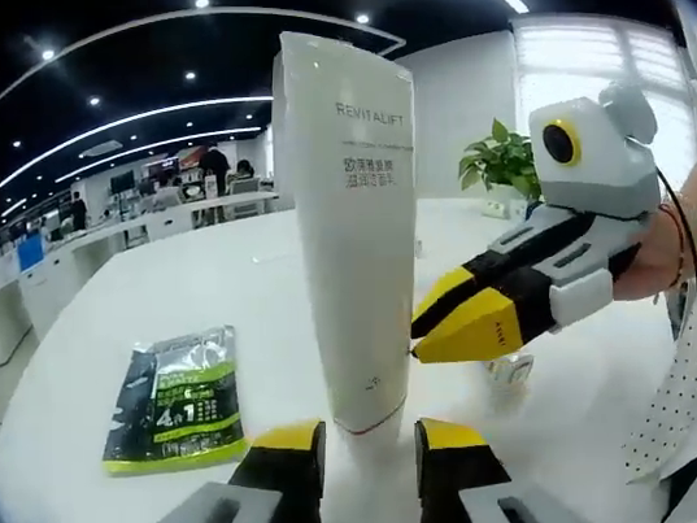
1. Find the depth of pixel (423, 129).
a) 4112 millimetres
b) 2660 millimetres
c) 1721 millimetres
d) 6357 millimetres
b
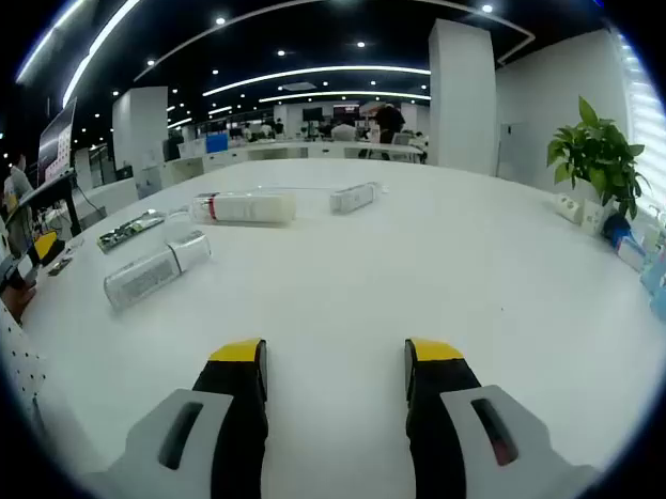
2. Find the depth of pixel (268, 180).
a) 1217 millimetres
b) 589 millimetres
b
